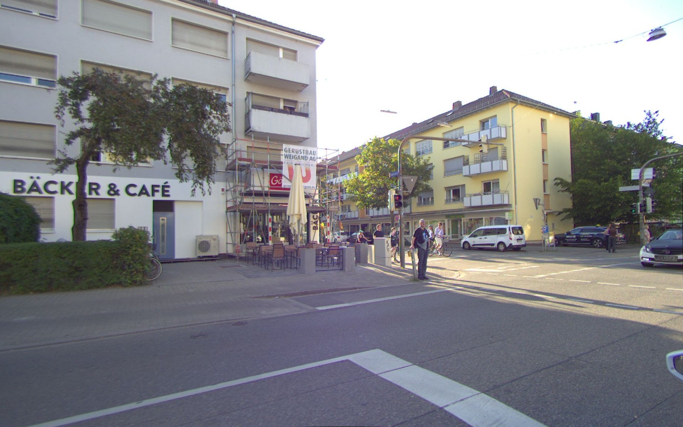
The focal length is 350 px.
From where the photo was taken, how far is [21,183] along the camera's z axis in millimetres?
13690

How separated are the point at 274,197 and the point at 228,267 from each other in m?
6.87

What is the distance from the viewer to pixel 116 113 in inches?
360

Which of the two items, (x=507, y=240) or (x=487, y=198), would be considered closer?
(x=507, y=240)

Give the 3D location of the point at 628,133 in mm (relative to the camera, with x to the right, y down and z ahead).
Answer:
(22964, -6392, 28300)

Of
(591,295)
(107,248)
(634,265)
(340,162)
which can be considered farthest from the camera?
(340,162)

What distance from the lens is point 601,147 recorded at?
1164 inches

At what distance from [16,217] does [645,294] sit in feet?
50.1

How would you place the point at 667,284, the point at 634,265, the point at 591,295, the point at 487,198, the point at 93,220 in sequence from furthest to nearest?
1. the point at 487,198
2. the point at 93,220
3. the point at 634,265
4. the point at 667,284
5. the point at 591,295

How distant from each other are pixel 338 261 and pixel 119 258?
6822 millimetres

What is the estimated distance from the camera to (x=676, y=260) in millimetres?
13166

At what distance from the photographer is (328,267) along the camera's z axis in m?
12.7

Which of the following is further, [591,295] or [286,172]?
[286,172]

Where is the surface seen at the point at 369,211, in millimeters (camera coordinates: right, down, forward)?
(3440, -592, 47760)

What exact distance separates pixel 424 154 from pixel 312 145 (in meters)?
21.6

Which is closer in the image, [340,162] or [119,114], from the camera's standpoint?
[119,114]

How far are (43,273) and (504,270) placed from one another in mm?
13247

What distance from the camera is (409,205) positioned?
40.8 m

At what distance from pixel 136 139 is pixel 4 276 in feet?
15.5

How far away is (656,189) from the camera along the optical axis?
25.4 metres

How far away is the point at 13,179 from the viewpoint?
13483 mm

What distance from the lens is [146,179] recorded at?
1592 cm

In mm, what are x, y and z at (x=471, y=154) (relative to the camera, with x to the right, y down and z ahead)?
(12138, -5627, 33336)
